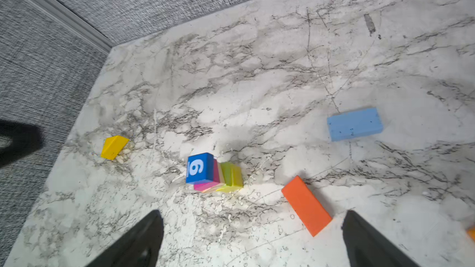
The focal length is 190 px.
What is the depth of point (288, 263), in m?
0.22
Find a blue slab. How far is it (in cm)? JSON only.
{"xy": [356, 124], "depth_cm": 23.6}
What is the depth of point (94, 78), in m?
0.71
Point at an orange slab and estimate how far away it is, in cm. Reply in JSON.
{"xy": [311, 212], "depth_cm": 21.8}
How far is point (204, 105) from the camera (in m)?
0.38
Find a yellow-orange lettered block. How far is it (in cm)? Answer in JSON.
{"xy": [114, 143], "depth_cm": 41.9}
